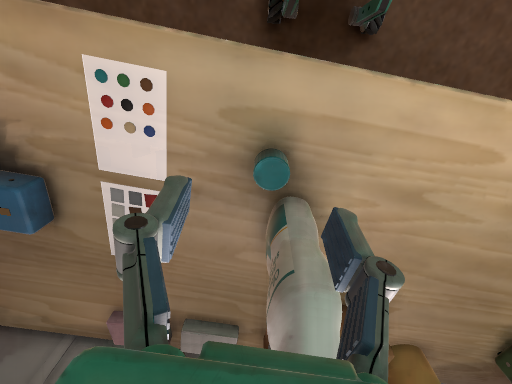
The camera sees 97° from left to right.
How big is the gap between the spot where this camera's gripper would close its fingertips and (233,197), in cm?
23.4

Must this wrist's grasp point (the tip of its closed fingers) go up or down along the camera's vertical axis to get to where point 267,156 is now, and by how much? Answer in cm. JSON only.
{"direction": "up", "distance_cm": 5.9}

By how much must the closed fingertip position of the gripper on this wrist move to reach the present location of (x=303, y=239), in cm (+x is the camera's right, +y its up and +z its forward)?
(5.3, -4.2, 14.1)

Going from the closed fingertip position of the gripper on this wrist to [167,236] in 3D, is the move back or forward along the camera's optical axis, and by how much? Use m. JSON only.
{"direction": "back", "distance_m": 0.034}

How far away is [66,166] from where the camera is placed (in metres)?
0.34

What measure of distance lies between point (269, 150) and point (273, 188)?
0.05 meters

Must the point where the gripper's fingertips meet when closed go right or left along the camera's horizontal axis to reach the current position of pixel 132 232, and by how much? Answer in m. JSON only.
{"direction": "left", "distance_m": 0.045}

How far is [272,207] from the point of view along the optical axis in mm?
364

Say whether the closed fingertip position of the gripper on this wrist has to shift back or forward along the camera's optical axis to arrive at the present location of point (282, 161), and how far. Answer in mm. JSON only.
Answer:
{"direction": "forward", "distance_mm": 164}

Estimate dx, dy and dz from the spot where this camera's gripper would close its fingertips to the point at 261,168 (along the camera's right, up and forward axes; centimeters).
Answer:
(0.5, 4.4, 16.9)

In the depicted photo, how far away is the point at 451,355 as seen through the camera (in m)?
0.54

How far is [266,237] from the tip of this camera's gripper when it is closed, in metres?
0.23

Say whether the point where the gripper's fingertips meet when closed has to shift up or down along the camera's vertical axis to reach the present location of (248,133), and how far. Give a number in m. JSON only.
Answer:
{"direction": "up", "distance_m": 0.093}

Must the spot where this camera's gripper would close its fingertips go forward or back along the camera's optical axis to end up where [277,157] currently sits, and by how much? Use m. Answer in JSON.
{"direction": "forward", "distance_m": 0.163}

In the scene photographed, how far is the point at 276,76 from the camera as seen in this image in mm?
278

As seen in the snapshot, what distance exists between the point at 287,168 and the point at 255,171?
0.136 feet

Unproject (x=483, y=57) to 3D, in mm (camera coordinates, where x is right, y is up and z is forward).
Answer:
(1001, 592, 1005)

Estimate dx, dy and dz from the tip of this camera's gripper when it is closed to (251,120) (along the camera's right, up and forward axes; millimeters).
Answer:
(-8, 108, 177)

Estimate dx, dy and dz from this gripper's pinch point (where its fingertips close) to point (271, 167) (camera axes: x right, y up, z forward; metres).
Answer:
(0.018, 0.045, 0.168)
